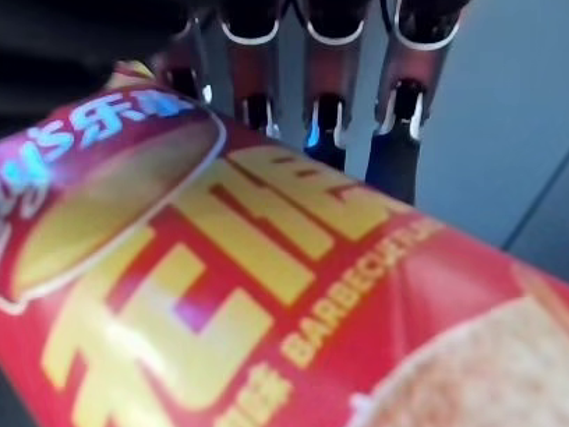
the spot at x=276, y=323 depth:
61 millimeters
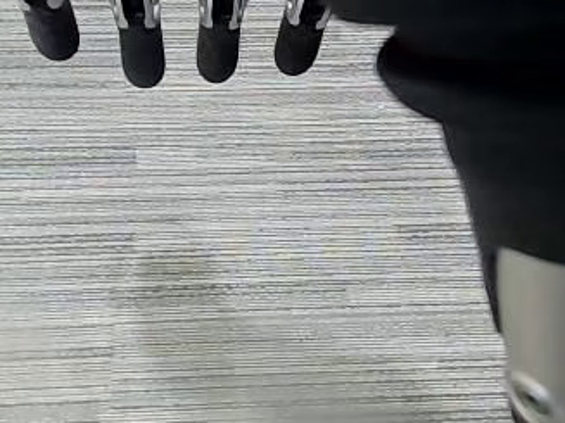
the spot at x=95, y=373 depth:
492 millimeters
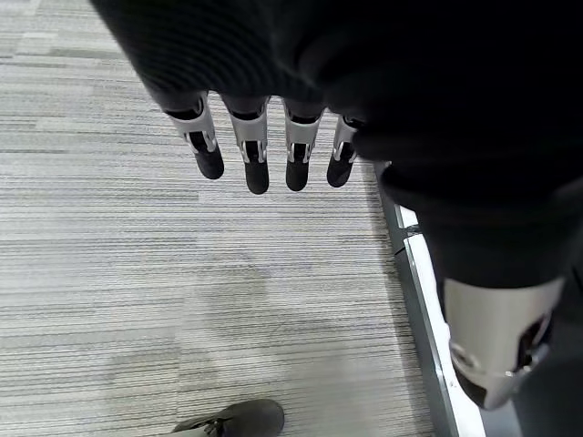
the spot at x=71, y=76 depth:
634 millimeters
